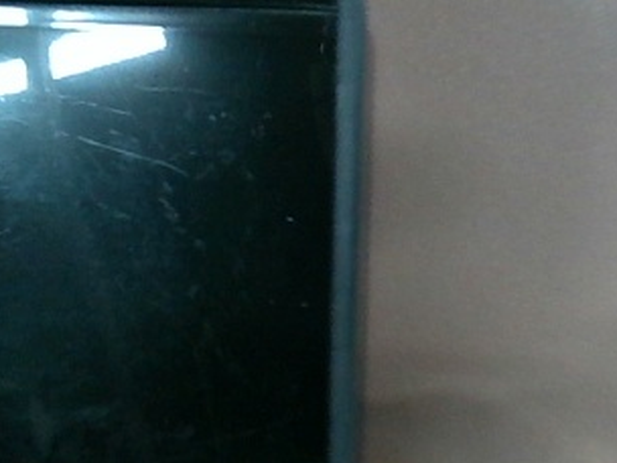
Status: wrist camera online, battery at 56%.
From the camera, how far is pixel (534, 435)? I need it in cm. approx. 23.6 cm
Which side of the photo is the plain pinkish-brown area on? The right side
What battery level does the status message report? The status message reports a battery level of 56%.
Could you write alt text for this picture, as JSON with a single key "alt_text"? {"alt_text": "Close-up of a scratched, shiny dark panel with a bluish-grey edge beside a plain pinkish-brown surface."}
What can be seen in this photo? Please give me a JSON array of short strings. ["glossy black panel with scratches", "bluish-grey edge strip", "plain pinkish-brown surface", "bright white reflections"]
Need depth of pixel (232, 70) from the camera. I need it in cm. approx. 22.8 cm
